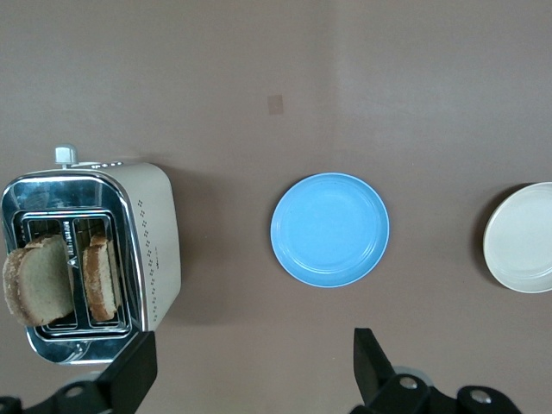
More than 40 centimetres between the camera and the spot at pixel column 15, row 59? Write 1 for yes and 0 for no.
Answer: 1
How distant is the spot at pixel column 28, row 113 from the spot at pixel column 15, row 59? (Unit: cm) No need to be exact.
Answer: 8 centimetres.
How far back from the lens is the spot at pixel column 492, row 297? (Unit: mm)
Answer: 613 millimetres.
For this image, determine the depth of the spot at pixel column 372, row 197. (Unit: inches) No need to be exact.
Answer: 22 inches.
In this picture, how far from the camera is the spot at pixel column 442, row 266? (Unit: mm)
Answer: 598 millimetres.
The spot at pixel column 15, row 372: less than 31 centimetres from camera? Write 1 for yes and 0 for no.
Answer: 0
